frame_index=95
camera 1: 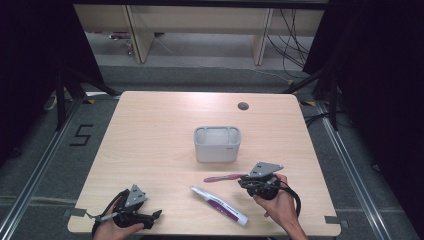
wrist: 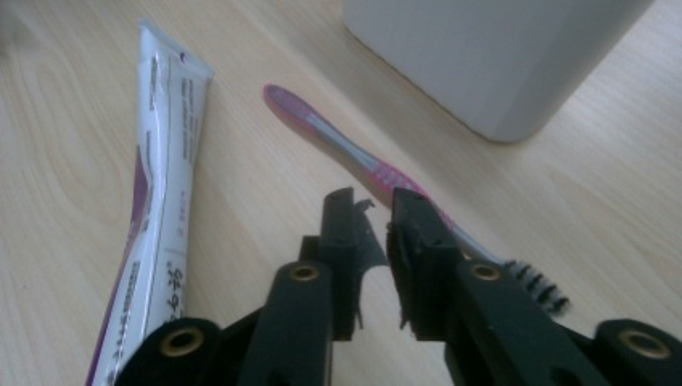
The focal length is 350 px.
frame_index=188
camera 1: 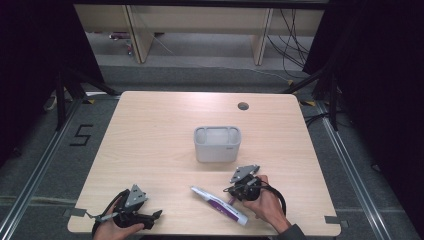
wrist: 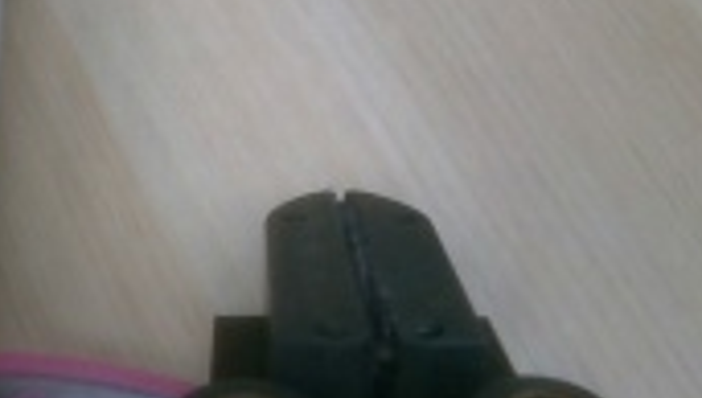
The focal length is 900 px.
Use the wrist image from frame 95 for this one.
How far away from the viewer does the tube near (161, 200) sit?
The depth is 5.3in.
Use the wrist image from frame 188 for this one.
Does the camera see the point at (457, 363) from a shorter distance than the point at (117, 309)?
Yes
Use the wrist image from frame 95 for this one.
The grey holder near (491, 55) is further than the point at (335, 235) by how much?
It's 3.0in deeper.
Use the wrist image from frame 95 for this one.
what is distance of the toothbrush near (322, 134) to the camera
Estimated at 7.3in.
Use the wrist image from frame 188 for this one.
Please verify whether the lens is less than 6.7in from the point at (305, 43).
Yes
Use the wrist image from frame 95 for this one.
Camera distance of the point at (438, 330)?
About 3.1in from the camera.
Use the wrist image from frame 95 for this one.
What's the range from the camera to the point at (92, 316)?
5.7in.
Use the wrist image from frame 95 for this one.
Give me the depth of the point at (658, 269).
The camera is 6.5in from the point at (658, 269).
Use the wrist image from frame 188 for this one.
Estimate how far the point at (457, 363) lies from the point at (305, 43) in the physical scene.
Close to 2.5in.
